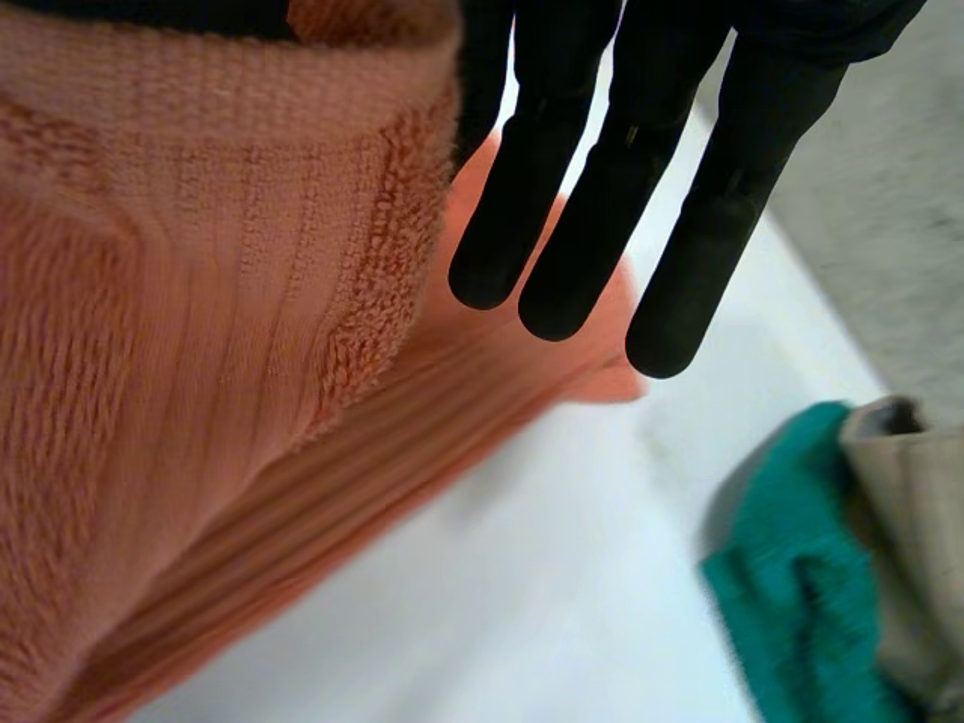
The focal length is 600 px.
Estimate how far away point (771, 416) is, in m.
0.359
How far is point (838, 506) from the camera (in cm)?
23.7
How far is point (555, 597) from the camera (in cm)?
20.4
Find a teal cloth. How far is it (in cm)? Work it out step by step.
Position in the image: (791, 579)
Opposite edges: (714, 594), (868, 561)
Span in the image = √((868 - 714)² + (594 - 561)²) = 157 px
True span ≈ 5.9 cm
Distance = focal length × true span / span in the image = 600 × 5.9 / 157 = 22.5 cm
